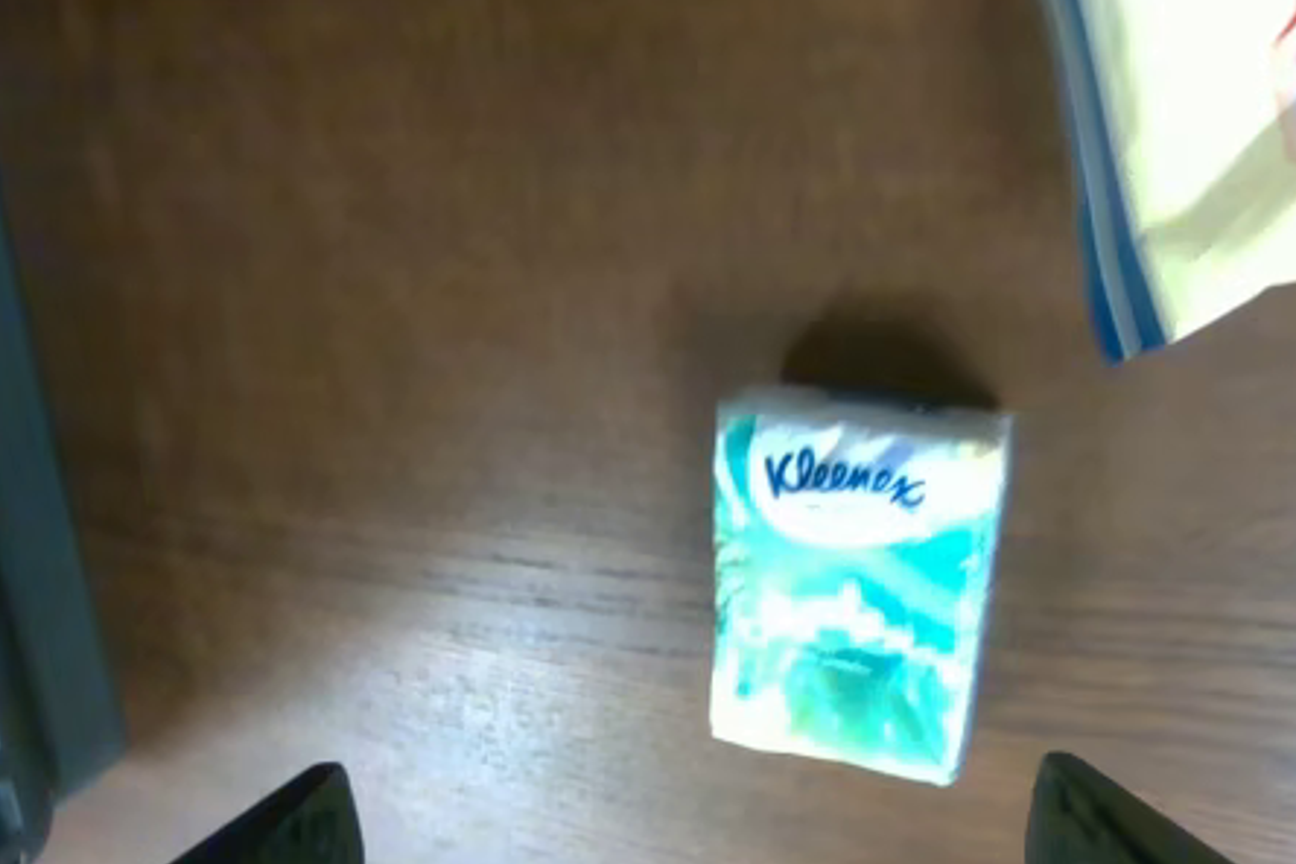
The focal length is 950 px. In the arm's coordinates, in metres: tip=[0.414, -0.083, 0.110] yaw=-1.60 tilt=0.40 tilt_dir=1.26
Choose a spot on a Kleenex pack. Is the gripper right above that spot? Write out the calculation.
Kleenex pack: at (862, 486)
Going straight down, the gripper lands at: (875, 516)
Error right in the picture ≈ -0.003 m
Error up in the picture ≈ 0.005 m
Picture right, in the arm's axes = (cos(yaw), sin(yaw)) = (cos(-1.60), sin(-1.60)) = (-0.029, -1.000)
Picture up, in the arm's axes = (-sin(yaw), cos(yaw)) = (1.000, -0.029)
Move = error right × picture right + error up × picture up = -0.003 × (-0.029, -1.000) + 0.005 × (1.000, -0.029) = (0.005, 0.003) m
New position = tip + move = (0.414, -0.083) + (0.005, 0.003) = (0.419, -0.080) m
Distance to move = √(0.005² + 0.003²) = 0.006 m
Lined up (within 0.02 m)? 0.006 < 0.02, so yes
